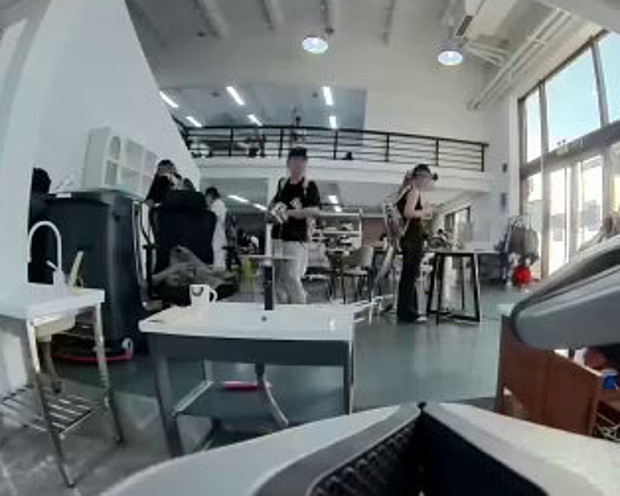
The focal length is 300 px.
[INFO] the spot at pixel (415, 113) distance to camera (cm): 670
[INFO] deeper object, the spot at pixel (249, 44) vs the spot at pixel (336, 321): spot at pixel (249, 44)
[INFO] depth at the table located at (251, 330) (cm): 96
